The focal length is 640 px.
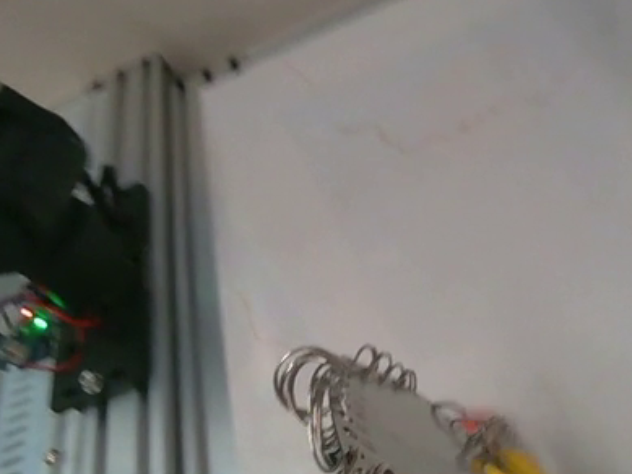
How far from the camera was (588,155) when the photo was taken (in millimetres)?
382

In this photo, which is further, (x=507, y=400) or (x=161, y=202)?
(x=161, y=202)

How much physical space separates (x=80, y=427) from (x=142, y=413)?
44 millimetres

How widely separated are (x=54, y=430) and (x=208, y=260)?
0.149m

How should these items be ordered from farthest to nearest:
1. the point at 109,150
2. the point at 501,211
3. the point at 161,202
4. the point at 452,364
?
the point at 109,150 > the point at 161,202 > the point at 501,211 > the point at 452,364

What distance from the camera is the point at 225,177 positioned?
51.0cm

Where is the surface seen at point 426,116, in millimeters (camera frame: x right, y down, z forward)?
(80, -86, 463)

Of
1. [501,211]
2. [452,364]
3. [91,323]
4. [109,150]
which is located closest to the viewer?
[452,364]

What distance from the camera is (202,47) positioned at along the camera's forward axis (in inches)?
27.52

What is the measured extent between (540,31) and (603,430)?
1.033 ft

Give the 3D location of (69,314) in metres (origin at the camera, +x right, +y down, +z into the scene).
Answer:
(-0.167, 0.053, 0.439)

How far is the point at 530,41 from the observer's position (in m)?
0.472

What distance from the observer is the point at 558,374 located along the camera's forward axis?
30.0 cm

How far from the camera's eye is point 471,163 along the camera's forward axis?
41.5 centimetres

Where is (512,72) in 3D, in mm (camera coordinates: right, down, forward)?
(141, -117, 458)

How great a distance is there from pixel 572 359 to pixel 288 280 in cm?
18.4

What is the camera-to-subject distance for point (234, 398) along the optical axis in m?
0.368

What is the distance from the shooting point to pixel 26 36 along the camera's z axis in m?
0.659

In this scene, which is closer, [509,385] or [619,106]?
[509,385]

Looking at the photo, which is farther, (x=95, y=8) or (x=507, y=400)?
(x=95, y=8)

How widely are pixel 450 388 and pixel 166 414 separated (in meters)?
0.174

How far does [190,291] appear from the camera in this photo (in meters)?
0.445

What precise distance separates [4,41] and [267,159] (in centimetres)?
33.7
